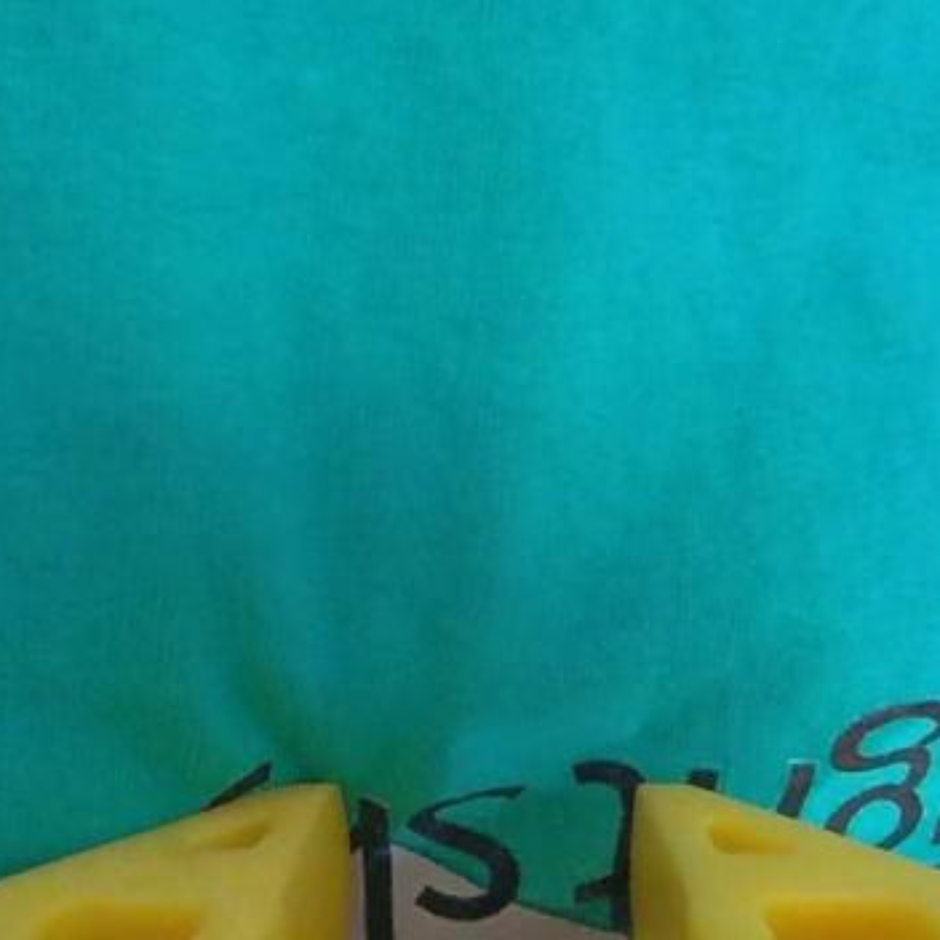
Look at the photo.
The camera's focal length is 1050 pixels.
need to line up on the teal t-shirt @ (538, 343), how much each way
Give it in millimetres. A rough figure will do.
Right by 5 millimeters, then up by 38 millimeters
Depth to the teal t-shirt @ (538, 343), please. Give it in millimetres. A rough figure will do.
98 millimeters
